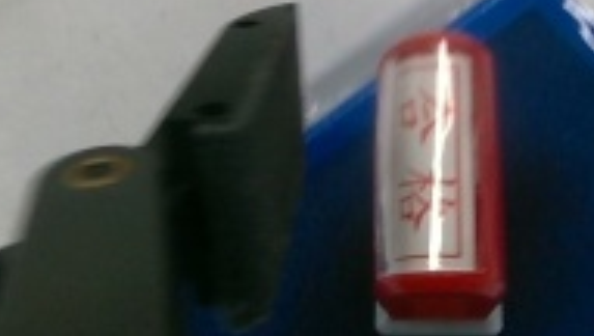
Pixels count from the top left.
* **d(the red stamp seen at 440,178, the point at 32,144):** 0.12 m
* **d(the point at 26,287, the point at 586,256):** 0.11 m
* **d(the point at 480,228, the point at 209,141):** 0.05 m
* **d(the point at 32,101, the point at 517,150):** 0.13 m
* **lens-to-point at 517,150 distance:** 0.15 m
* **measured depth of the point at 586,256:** 0.14 m
